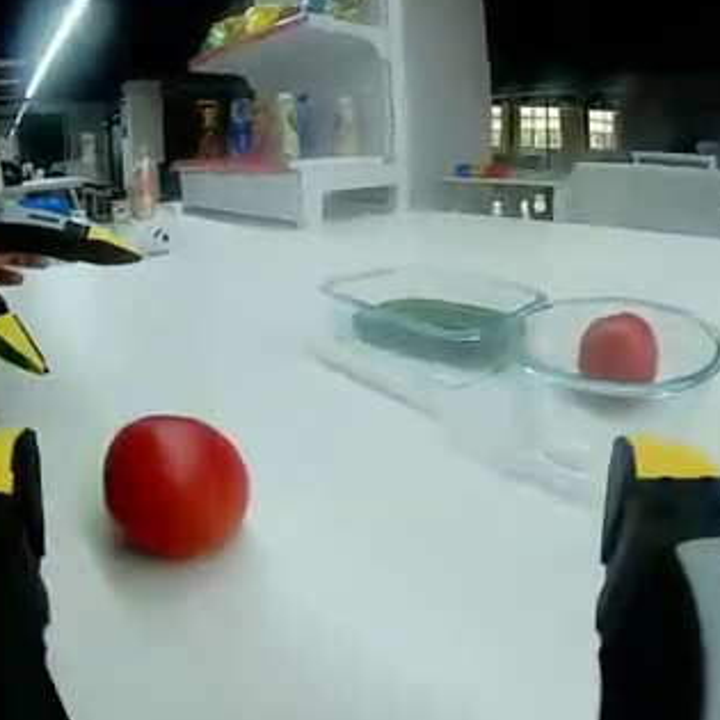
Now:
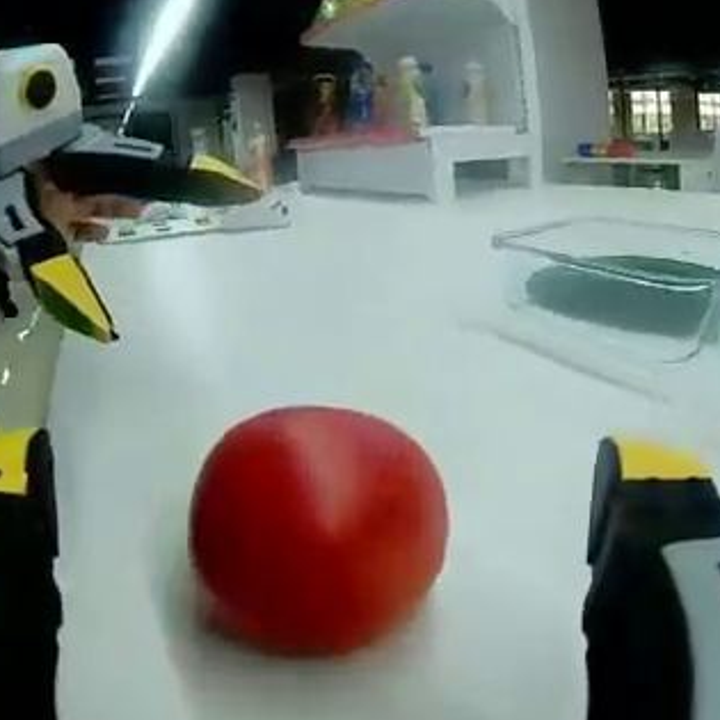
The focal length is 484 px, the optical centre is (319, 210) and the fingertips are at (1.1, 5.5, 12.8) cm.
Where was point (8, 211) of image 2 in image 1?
out of view
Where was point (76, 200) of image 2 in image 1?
out of view
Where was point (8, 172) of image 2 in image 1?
out of view
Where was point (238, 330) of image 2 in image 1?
[125, 355]
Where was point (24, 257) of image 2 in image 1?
out of view
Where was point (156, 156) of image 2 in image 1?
[62, 226]
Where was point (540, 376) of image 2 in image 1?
[343, 396]
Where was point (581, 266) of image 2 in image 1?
[383, 314]
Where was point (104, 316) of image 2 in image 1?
[37, 356]
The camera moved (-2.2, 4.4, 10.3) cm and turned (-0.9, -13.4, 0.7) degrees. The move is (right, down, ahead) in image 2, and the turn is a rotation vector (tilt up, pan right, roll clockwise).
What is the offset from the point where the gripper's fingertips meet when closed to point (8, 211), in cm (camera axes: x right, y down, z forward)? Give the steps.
Match in image 1: out of view, so can't triangulate
Estimated depth ≈ 22.3 cm
Right of the camera ≈ -16.9 cm
Down from the camera ≈ 0.1 cm
Offset = (right, down, depth) - fingertips = (-16.9, 0.1, 22.3) - (1.1, 5.5, 12.8) = (-18.0, -5.4, 9.5) cm
Is that point where the fingertips would close? no
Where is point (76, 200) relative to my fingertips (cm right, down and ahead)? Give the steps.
Match in image 1: out of view, so can't triangulate
Estimated depth ≈ 31.2 cm
Right of the camera ≈ -17.3 cm
Down from the camera ≈ -0.7 cm
Offset = (right, down, depth) - fingertips = (-17.3, -0.7, 31.2) - (1.1, 5.5, 12.8) = (-18.4, -6.2, 18.4) cm
Is that point where the fingertips would close? no
